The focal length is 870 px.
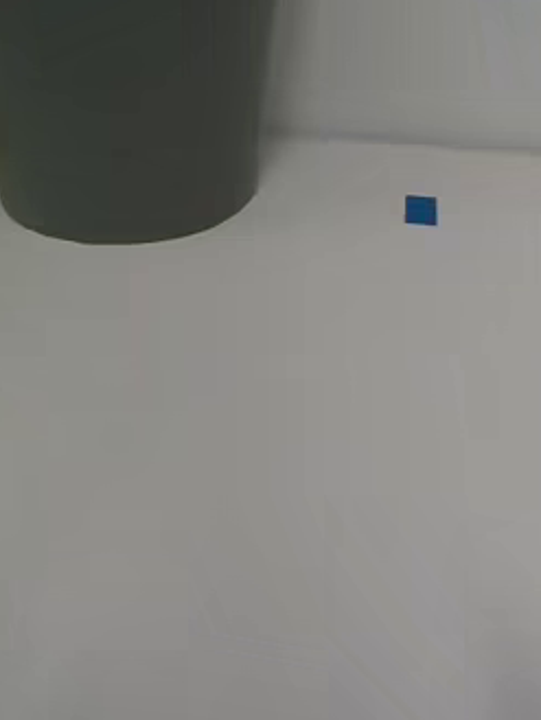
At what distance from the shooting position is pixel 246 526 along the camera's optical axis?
1.011ft

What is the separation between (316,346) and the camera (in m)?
0.394

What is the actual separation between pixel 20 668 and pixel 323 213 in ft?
1.031

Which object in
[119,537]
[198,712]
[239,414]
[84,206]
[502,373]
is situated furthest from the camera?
[84,206]

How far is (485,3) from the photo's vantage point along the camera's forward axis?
1.749ft

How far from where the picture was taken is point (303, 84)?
0.581 metres

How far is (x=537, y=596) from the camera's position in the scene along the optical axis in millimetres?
287

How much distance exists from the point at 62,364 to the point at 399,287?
17.1cm

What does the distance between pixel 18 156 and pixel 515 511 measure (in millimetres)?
300

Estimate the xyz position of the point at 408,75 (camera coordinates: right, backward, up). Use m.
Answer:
(0.095, -0.569, 0.195)

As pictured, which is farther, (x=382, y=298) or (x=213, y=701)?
(x=382, y=298)

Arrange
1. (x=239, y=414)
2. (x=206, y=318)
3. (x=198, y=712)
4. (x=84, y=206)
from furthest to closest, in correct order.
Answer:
(x=84, y=206), (x=206, y=318), (x=239, y=414), (x=198, y=712)

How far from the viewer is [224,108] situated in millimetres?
443

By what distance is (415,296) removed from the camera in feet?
1.417

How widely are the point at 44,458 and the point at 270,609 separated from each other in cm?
10.6

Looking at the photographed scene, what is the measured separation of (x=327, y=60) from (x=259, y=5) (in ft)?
0.493

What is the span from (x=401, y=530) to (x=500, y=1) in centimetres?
38.1

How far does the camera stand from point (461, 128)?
58.8 centimetres

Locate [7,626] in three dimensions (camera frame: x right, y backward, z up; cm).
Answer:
(-7.9, -27.3, -7.9)

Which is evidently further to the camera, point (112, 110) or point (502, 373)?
point (112, 110)

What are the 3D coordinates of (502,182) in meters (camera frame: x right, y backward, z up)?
(0.151, -0.546, 0.115)

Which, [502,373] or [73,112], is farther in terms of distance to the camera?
[73,112]

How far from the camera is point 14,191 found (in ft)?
1.529
